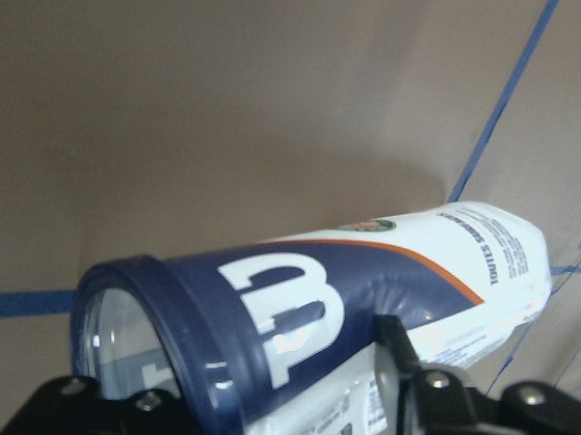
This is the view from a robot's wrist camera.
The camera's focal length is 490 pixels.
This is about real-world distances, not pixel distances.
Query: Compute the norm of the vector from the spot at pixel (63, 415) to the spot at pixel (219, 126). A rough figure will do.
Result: 105 mm.
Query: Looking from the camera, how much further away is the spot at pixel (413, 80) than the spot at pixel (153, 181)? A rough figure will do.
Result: 49 mm.
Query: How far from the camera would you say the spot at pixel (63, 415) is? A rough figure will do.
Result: 98 mm.
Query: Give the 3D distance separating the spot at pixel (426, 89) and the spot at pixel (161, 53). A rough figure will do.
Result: 127 mm.
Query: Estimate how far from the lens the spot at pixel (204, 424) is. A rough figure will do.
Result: 109 mm.
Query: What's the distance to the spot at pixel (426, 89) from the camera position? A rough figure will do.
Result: 224 mm.
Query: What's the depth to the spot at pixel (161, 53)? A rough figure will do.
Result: 148 mm.
